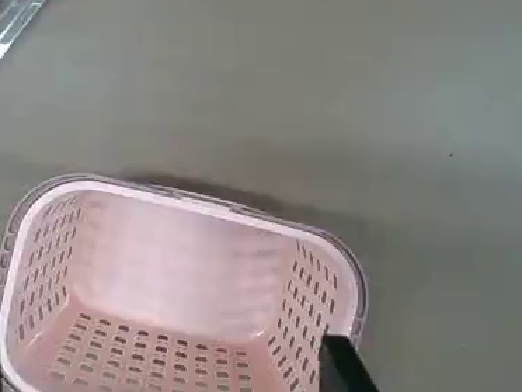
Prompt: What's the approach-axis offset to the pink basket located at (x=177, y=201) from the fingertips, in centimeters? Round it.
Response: 29

